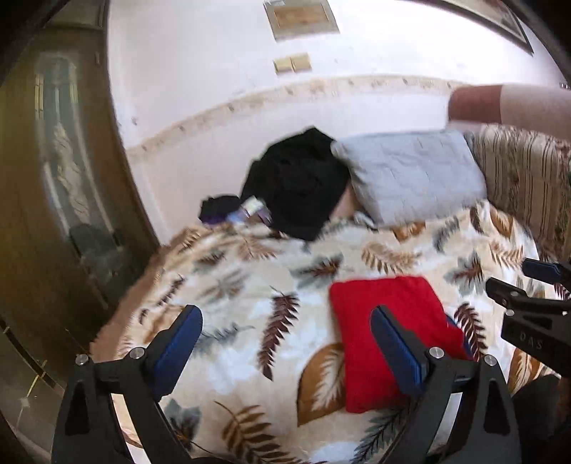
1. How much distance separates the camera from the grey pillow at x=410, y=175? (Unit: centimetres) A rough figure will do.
61 cm
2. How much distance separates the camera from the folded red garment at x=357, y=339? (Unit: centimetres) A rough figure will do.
28 cm
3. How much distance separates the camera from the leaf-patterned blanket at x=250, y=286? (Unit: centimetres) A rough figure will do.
52 cm
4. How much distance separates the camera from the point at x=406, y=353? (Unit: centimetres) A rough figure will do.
7 cm
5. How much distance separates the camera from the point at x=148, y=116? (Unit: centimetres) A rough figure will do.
93 cm
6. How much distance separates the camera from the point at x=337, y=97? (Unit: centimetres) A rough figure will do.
84 cm
